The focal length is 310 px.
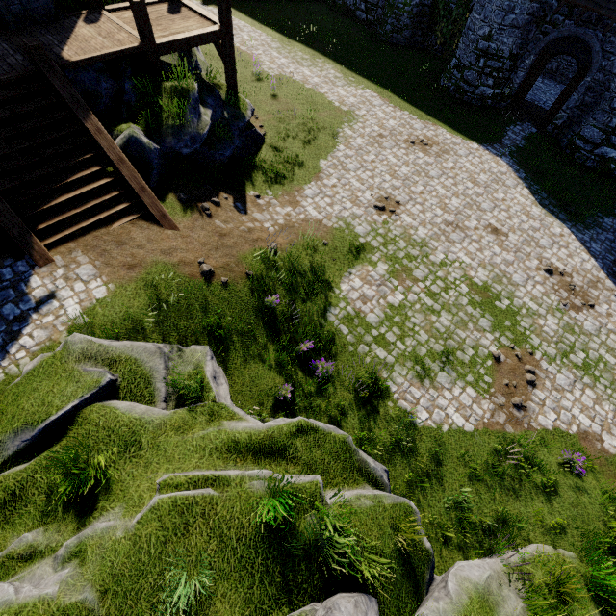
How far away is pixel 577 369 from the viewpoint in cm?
992

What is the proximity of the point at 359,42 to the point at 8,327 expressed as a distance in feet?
85.1

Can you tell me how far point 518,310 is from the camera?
35.7 ft

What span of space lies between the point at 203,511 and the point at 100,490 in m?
1.83

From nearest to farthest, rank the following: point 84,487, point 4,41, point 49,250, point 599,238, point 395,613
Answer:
point 84,487 < point 395,613 < point 49,250 < point 4,41 < point 599,238

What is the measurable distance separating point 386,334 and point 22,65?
41.0ft

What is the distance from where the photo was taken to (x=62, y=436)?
5.45m

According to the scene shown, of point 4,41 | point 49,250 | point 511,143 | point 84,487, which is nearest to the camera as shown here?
point 84,487

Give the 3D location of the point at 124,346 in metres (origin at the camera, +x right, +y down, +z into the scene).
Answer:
(-3.91, 0.83, 6.57)

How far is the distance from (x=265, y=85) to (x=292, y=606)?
20.9 m

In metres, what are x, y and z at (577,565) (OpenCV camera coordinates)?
(5.94, 5.68, 6.80)

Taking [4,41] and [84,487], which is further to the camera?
[4,41]

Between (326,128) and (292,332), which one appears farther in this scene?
(326,128)

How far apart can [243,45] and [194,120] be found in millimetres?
13897

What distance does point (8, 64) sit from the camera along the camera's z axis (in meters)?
8.09

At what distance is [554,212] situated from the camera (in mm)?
14219

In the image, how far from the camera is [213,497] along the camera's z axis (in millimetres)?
4973

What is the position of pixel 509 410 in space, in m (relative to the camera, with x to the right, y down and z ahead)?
(5.87, 2.98, 8.97)

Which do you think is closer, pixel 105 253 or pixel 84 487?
pixel 84 487

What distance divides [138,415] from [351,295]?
22.9 feet

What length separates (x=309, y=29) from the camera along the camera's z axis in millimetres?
21641

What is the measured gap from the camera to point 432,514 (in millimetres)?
7270

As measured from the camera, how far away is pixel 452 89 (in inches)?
756
